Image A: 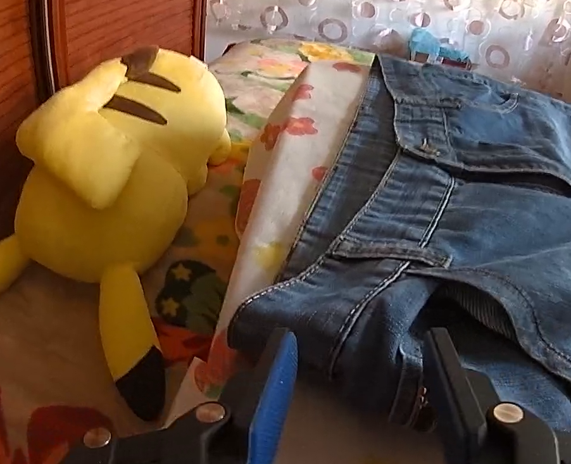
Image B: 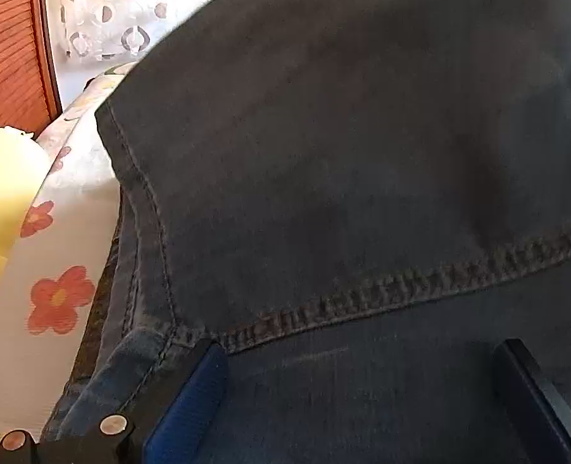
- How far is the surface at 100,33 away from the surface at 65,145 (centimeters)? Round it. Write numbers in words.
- two hundred centimetres
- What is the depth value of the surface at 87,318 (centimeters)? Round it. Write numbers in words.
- seventeen centimetres
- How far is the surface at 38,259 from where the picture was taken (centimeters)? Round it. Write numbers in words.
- twenty centimetres
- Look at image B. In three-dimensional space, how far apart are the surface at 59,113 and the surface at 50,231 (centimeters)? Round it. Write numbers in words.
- one hundred seventeen centimetres
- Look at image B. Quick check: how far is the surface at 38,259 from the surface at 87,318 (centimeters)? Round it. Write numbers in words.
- six centimetres
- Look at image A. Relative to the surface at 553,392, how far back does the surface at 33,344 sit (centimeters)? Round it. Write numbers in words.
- twenty-seven centimetres
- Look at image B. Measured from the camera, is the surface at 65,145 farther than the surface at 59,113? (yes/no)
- no
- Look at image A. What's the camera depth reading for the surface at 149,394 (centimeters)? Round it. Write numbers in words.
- thirty-seven centimetres
